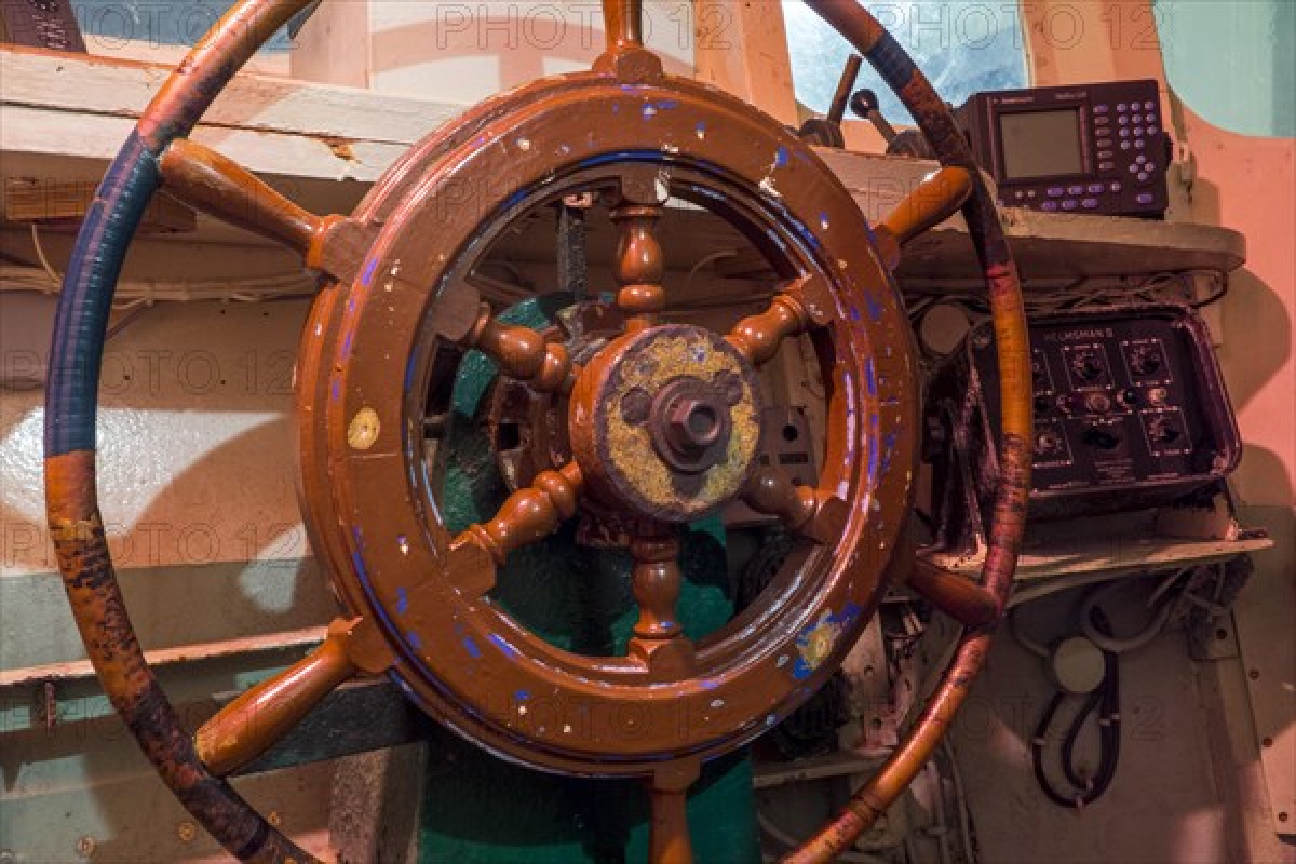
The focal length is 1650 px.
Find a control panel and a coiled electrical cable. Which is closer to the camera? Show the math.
Control panel: pixel (1107, 407), depth ≈ 180.9 cm
Coiled electrical cable: pixel (1104, 733), depth ≈ 199.9 cm
Depths: 180.9 < 199.9
Closer to the camera: control panel
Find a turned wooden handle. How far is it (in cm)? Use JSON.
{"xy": [273, 707], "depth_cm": 112.5}
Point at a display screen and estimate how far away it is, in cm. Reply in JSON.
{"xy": [1042, 143], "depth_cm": 183.7}
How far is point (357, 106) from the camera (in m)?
1.360
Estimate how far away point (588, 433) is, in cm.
118.2
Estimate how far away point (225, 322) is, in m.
1.578
